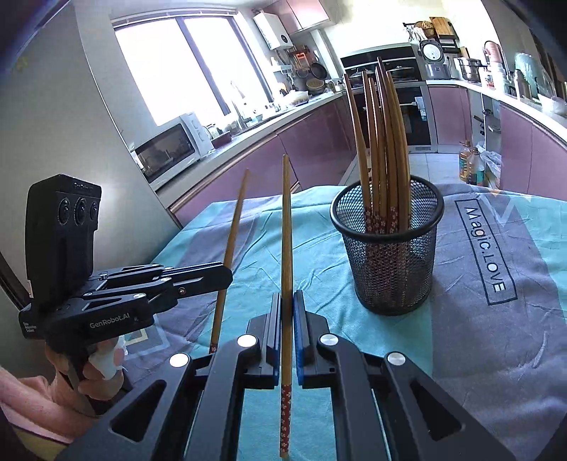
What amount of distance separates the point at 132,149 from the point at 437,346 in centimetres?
97.6

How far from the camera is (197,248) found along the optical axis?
0.397 m

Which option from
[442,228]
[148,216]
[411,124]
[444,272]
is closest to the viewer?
[444,272]

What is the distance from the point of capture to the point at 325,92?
1993mm

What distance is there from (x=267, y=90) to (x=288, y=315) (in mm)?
2405

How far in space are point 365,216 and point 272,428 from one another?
0.636 feet

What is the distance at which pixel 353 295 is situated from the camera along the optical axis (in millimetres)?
205

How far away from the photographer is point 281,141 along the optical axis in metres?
1.076

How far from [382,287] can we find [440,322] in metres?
0.066

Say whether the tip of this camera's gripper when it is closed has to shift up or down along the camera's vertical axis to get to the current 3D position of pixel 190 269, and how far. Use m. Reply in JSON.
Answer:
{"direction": "up", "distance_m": 0.020}

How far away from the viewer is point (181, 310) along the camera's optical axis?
0.285 meters

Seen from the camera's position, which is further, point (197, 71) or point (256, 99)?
point (256, 99)

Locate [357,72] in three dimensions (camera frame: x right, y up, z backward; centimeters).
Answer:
(74.6, 180.8, -163.4)

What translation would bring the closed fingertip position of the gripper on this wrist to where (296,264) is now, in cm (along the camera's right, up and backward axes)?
(1.2, 1.4, -14.0)

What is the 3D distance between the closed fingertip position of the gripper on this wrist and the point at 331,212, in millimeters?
75

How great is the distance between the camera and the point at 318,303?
21.5 centimetres

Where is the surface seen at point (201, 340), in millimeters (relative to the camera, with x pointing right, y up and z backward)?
(-101, -112, -229)

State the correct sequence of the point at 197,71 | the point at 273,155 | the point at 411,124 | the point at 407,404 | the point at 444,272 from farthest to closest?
the point at 411,124 → the point at 197,71 → the point at 273,155 → the point at 444,272 → the point at 407,404

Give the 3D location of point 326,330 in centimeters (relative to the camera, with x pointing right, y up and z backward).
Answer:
(1.8, -3.6, -8.9)

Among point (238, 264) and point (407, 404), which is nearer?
point (407, 404)

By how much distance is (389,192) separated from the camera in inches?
6.30

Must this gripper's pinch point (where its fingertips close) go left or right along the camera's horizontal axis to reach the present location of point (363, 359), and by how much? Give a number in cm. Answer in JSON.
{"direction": "right", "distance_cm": 2.7}

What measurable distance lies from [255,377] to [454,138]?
2409 millimetres

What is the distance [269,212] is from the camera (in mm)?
367

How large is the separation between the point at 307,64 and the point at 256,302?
2740mm

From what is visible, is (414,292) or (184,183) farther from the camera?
(184,183)

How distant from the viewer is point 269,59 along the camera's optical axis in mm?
1585
